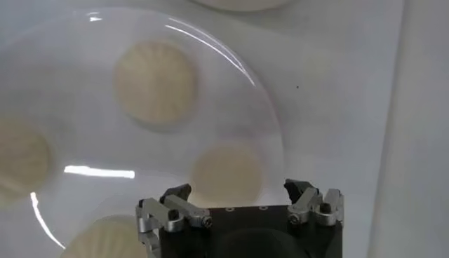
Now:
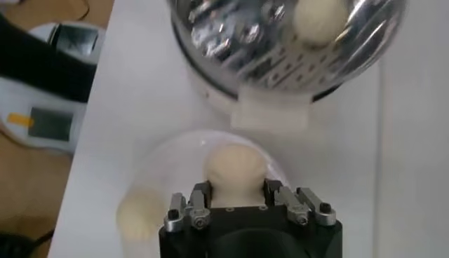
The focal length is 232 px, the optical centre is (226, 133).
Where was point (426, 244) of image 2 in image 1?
[432, 202]
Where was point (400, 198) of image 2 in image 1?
[413, 145]
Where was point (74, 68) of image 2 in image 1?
out of view
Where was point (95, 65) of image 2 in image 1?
out of view
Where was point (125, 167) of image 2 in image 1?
out of view
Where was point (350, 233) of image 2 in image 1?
[352, 192]
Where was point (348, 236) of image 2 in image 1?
[349, 195]
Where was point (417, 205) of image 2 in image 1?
[429, 155]
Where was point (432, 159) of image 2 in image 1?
out of view
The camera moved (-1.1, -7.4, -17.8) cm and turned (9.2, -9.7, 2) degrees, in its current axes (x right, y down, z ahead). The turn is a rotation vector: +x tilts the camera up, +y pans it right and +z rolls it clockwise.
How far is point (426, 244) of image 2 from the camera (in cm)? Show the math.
Match in image 1: (432, 202)
Lens distortion: small
With the camera's turn undone = (432, 202) rotated by (-9.2, 9.7, -2) degrees = (539, 254)
Disparity in x = 539 - 426 = 113 px
Pixels from centre = 539 - 226 = 313 px
Depth = (focal length * move right - pixels from centre * move ahead) / disparity = (232 * (-1.1) - 313 * (-17.8)) / 113 = (-255.2 - (-5571.4)) / 113 = 5316.2 / 113 = 47.0 cm
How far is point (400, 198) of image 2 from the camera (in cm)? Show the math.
Match in image 1: (413, 145)
Lens distortion: small
With the camera's turn undone = (413, 145) rotated by (-9.2, 9.7, -2) degrees = (495, 180)
Disparity in x = 495 - 400 = 95 px
Pixels from centre = 495 - 226 = 269 px
Depth = (focal length * move right - pixels from centre * move ahead) / disparity = (232 * (-1.1) - 269 * (-17.8)) / 95 = (-255.2 - (-4788.2)) / 95 = 4533 / 95 = 47.7 cm
